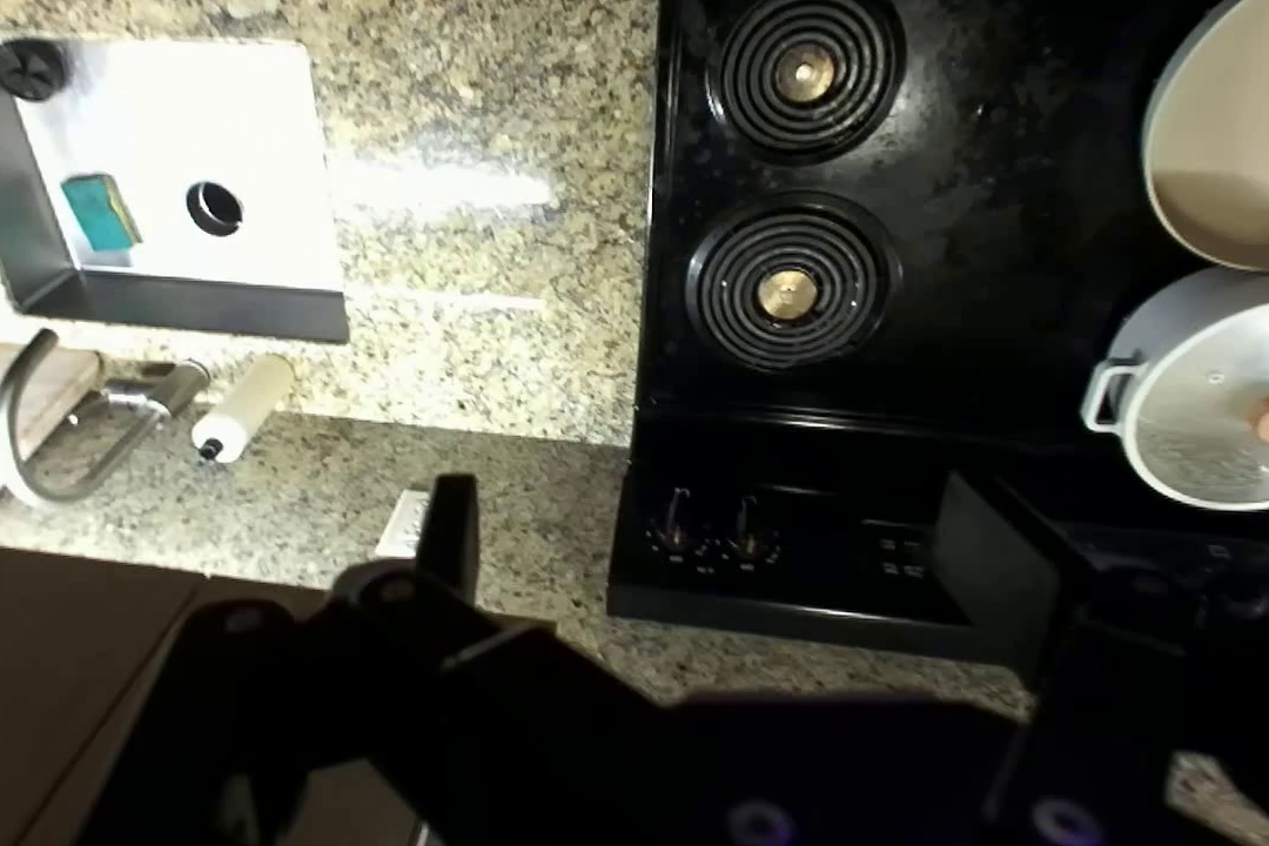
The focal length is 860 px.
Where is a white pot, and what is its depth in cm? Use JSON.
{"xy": [1202, 356], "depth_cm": 83.0}
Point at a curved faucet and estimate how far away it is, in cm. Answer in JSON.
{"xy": [158, 397], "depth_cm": 118.3}
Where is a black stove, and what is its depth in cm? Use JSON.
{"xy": [910, 248], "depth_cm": 92.7}
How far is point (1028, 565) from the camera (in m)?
0.132
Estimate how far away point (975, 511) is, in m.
0.148
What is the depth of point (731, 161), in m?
0.900
